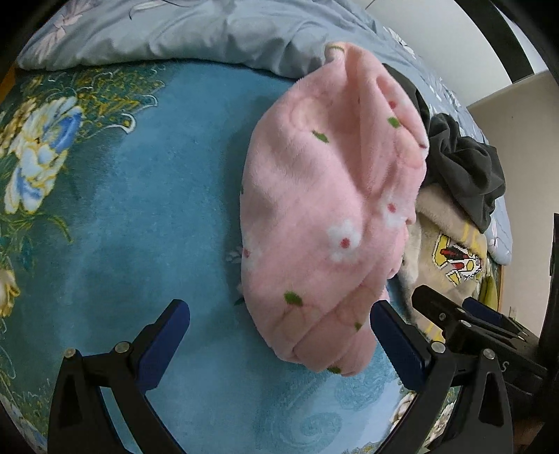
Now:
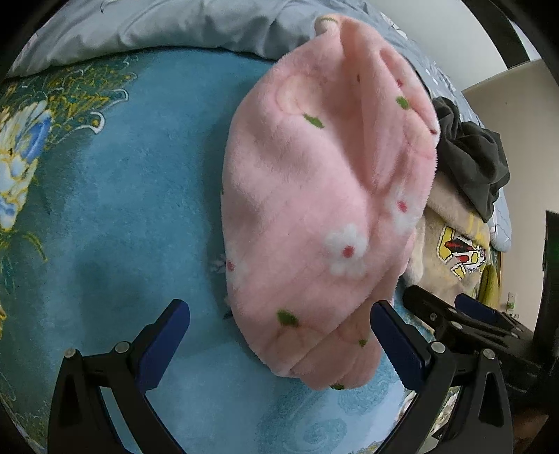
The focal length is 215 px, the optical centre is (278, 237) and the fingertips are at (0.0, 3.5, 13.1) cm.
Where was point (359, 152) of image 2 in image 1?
[357, 163]
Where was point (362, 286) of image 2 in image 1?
[356, 272]
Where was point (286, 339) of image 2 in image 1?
[291, 318]
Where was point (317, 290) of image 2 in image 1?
[318, 273]
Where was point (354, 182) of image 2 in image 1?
[351, 187]
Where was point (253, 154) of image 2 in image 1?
[270, 161]
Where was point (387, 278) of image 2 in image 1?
[378, 268]
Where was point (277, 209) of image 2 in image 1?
[288, 206]
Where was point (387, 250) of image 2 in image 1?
[378, 243]
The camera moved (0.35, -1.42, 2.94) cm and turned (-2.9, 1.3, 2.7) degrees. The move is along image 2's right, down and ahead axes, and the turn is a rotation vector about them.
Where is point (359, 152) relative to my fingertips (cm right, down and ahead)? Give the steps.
Same point in image 1: (357, 163)
Lens distortion: large, but it mostly cancels out here
Without the rotation = (357, 163) rotated by (2.9, -1.3, -2.7) degrees = (349, 148)
Shift in x = 349 − 359 = -10 px
Pixels from centre = 349 − 278 = 71 px
Depth = (focal length × move right − pixels from centre × move ahead) ÷ shift = (215 × 0.35 − 71 × 2.94) ÷ (-10) = (75.25 − 208.74) ÷ (-10) = -133.49 ÷ (-10) = 13.3 cm
Right of the camera ≈ 5.7 cm
Down from the camera ≈ -5.9 cm
From the fingertips = (right, down, depth) − fingertips = (5.7, -5.9, 13.3) − (0.0, 3.5, 13.1) = (5.7, -9.4, 0.2) cm
Between the fingers? no
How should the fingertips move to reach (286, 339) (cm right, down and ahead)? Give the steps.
Same point in image 1: (291, 318)
Lens distortion: too large to triangulate
Depth ≈ 15.6 cm
Right of the camera ≈ 0.6 cm
Down from the camera ≈ 8.0 cm
From the fingertips = (right, down, depth) − fingertips = (0.6, 8.0, 15.6) − (0.0, 3.5, 13.1) = (0.6, 4.5, 2.5) cm
Between the fingers? no
